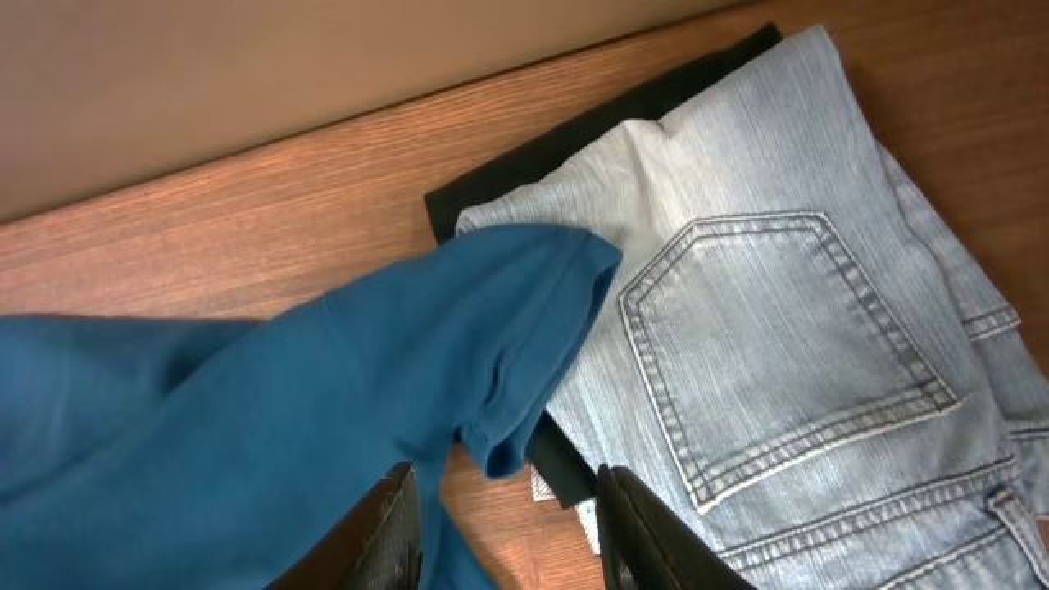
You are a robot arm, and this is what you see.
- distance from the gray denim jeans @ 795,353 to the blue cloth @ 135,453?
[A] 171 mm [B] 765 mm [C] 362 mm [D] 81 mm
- C
